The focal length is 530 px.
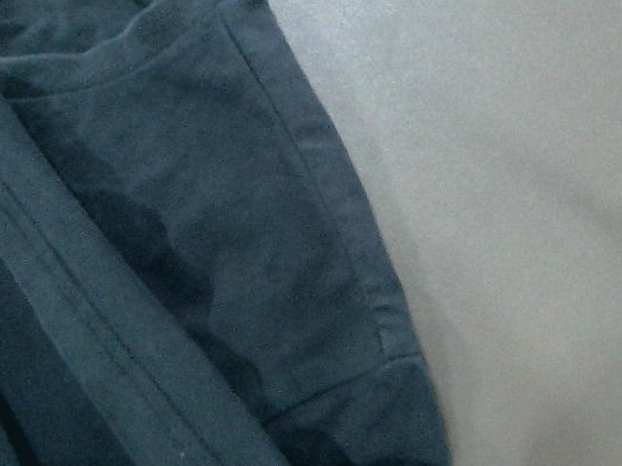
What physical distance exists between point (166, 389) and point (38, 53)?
0.429ft

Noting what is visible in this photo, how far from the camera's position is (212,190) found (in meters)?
0.175

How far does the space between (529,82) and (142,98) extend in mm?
127

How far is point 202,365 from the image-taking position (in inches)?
6.39

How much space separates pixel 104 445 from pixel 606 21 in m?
0.202

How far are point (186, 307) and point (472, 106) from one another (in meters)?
0.110

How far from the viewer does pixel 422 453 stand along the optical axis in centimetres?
15.1

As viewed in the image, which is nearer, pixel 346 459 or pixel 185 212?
pixel 346 459

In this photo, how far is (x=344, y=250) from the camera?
6.38 inches

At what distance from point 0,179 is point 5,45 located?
54 millimetres

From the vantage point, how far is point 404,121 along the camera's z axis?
0.166 m

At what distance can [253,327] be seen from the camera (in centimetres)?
16.6

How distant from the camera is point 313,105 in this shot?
0.169 metres

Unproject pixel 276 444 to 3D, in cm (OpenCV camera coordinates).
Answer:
(-1.0, 6.3, 16.0)

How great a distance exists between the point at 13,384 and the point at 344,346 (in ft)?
0.377

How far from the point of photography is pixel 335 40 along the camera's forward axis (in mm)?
176

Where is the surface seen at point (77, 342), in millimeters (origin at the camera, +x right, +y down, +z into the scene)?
(-74, 35, 174)

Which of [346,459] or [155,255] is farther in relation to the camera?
[155,255]

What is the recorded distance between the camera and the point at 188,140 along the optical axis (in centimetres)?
17.9

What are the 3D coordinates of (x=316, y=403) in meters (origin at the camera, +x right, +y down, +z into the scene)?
(0.002, 0.050, 0.159)
